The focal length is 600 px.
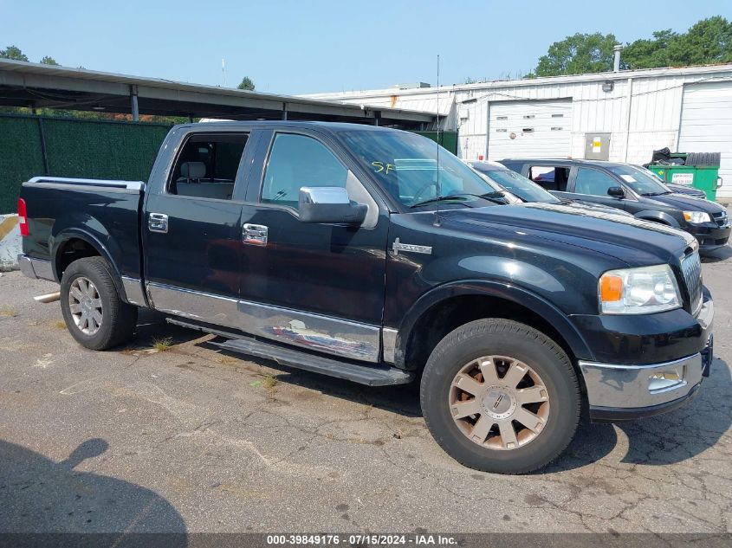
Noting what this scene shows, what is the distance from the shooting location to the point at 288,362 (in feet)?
13.1

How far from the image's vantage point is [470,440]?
3383mm

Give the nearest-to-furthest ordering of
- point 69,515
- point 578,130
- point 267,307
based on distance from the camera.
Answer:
point 69,515, point 267,307, point 578,130

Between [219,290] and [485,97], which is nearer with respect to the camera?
[219,290]

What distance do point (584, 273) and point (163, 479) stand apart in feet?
8.17

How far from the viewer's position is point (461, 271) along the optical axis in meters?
3.36

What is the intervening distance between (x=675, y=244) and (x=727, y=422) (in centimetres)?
146

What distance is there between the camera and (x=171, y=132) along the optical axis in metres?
5.02

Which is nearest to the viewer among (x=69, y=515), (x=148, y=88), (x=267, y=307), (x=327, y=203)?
(x=69, y=515)

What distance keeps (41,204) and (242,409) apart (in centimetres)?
306

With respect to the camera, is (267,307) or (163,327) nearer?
(267,307)

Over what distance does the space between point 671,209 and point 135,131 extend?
1071 cm

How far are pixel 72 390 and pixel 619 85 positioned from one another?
80.5ft

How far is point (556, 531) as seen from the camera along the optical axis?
284 cm

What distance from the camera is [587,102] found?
974 inches

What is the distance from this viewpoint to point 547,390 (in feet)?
10.4

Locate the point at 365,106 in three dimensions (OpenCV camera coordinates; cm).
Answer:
(-3, -668, 2389)

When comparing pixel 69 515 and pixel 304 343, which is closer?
pixel 69 515

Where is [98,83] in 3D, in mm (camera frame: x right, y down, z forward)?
(-7276, -5180, 16344)

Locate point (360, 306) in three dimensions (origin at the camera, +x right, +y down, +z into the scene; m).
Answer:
(-0.03, 0.21, 3.78)

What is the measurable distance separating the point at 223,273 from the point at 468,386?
2010mm

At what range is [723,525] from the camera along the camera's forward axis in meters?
2.88

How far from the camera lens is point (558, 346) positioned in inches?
125
